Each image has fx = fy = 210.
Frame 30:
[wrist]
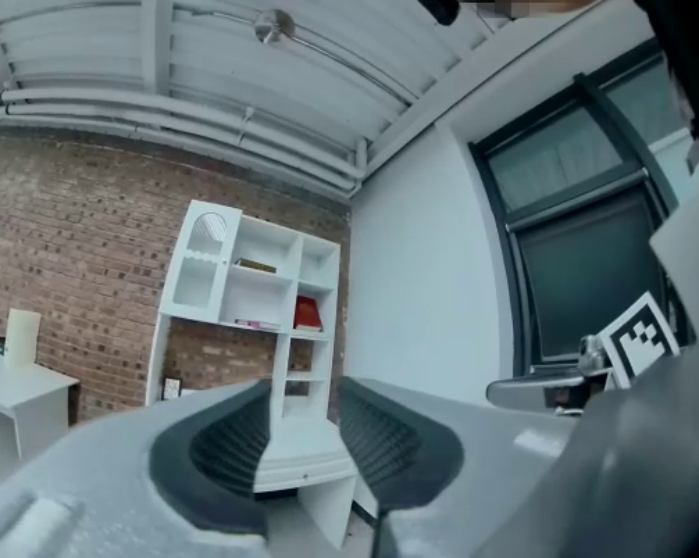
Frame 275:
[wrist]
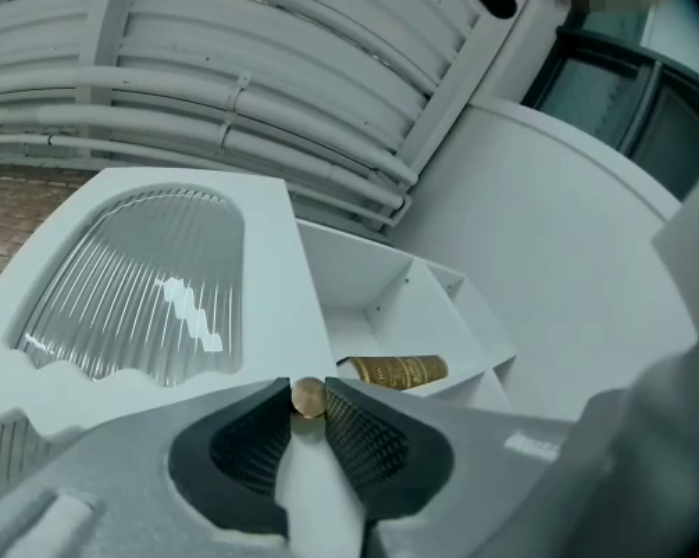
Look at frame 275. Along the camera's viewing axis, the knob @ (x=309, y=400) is 0.1m out.
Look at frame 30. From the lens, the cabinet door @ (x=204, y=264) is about 0.9m away.
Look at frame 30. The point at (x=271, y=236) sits 1.3m from the camera.
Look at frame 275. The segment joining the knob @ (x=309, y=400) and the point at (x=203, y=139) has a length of 0.9m.
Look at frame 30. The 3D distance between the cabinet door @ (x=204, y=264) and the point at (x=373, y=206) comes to 1.4m.
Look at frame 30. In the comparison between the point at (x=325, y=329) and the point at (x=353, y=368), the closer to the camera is the point at (x=325, y=329).
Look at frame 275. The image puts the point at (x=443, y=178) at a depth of 1.2m.
